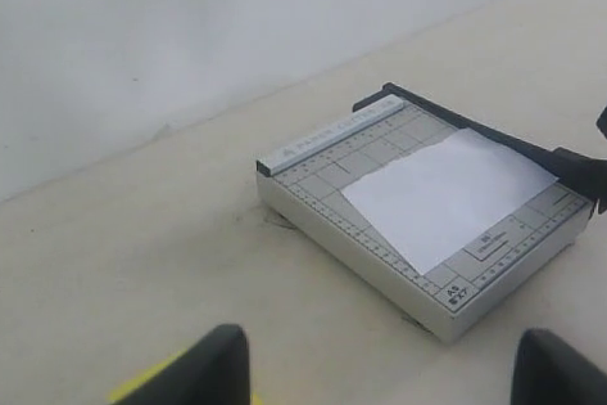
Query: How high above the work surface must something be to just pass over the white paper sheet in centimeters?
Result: Its top is 3.8 cm up.
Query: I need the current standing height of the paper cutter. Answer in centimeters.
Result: It's 4.4 cm tall.
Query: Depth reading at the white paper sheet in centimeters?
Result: About 50.3 cm from the camera.
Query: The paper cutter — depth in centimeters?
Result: 52.3 cm, roughly.
